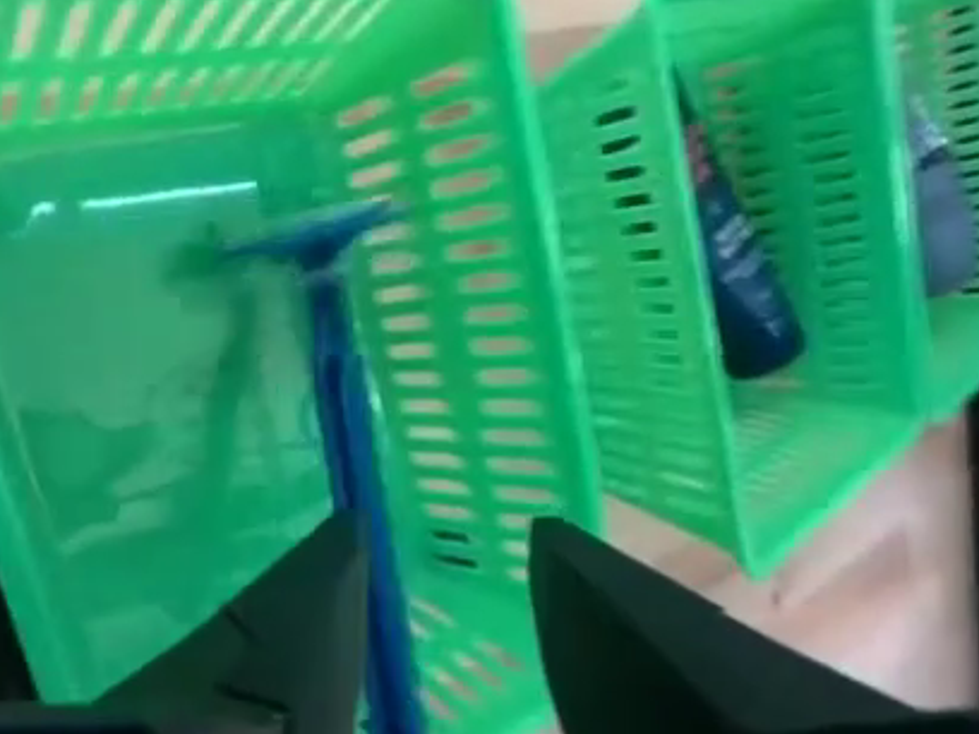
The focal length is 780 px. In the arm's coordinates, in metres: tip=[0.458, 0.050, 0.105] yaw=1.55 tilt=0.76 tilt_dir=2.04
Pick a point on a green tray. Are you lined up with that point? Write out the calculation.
Green tray: at (469, 332)
Where the gripper would land, going straight down: (195, 492)
Error right in the image ≈ 0.047 m
Error up in the image ≈ 0.035 m
Image right, in the arm's axes = (cos(yaw), sin(yaw)) = (cos(1.55), sin(1.55)) = (0.021, 1.000)
Image up, in the arm's axes = (-sin(yaw), cos(yaw)) = (-1.000, 0.021)
Move = error right × image right + error up × image up = 0.047 × (0.021, 1.000) + 0.035 × (-1.000, 0.021) = (-0.034, 0.048) m
New position = tip + move = (0.458, 0.050) + (-0.034, 0.048) = (0.424, 0.098) m
Distance to move = √((-0.034)² + 0.048²) = 0.059 m
Lined up (within 0.02 m)? 0.059 ≥ 0.02, so no
